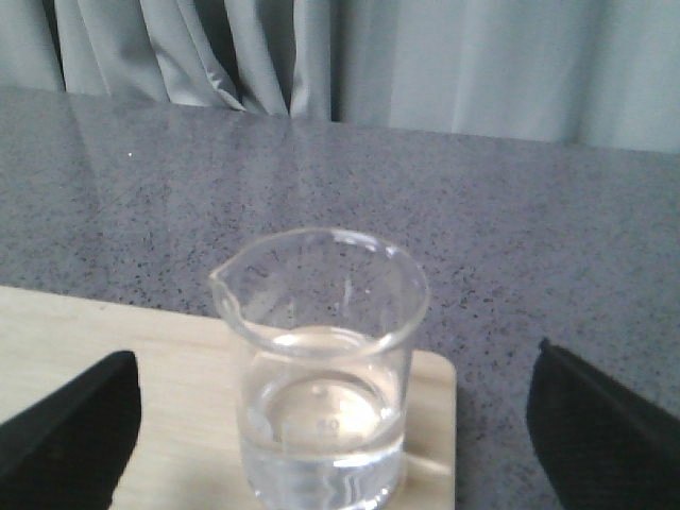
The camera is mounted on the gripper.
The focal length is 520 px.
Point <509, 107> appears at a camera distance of 44.7 centimeters.
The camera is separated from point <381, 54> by 47.7 centimeters.
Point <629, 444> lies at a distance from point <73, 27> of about 57.0 centimeters.
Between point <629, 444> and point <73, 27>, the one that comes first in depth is point <629, 444>.
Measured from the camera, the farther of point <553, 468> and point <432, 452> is point <432, 452>.
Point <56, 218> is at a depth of 30.7 centimeters.
